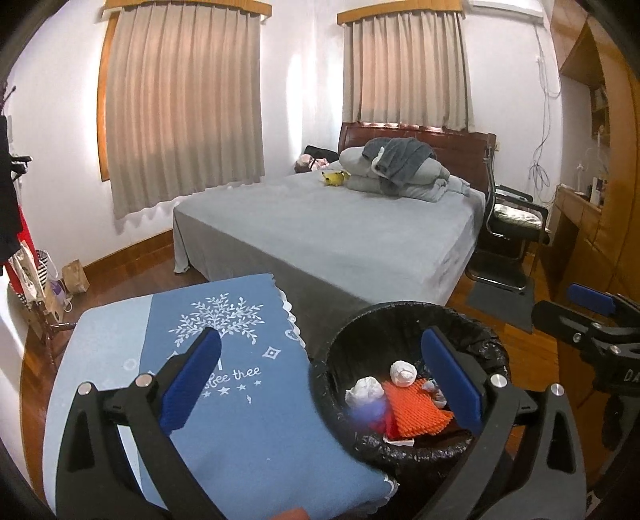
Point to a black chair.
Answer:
[508, 224]

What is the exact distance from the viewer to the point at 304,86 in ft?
8.67

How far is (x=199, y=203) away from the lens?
1.50 m

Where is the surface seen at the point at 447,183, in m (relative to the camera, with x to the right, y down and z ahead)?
(1.009, -0.646, 1.735)

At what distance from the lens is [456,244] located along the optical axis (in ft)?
3.35

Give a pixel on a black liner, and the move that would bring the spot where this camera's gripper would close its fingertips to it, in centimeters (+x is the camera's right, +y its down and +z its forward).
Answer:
(359, 320), offset (7.1, 7.4, 32.4)

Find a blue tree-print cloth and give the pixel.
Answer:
[224, 360]

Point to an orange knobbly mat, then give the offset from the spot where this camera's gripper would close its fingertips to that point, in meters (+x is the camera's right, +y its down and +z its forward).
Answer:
(415, 411), offset (0.171, 0.238, 0.237)

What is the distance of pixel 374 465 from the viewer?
22.7 centimetres

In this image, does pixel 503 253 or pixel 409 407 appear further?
pixel 503 253

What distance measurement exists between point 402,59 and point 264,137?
5.898 feet

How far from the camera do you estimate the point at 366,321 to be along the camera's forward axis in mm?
460

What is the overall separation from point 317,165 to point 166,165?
1.73 meters

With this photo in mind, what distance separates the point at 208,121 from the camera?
1867 millimetres

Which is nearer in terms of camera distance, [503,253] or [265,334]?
[265,334]

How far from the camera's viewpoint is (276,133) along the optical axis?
2608mm

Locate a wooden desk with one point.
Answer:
[576,208]

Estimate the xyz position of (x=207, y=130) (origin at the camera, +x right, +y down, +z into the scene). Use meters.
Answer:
(-1.093, -1.251, 1.898)

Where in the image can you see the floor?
(110,281)

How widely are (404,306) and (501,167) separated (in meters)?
2.28

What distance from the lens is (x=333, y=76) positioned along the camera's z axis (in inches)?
99.82

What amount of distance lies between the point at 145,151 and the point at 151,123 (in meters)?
0.26

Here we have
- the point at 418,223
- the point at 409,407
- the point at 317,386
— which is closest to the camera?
the point at 317,386
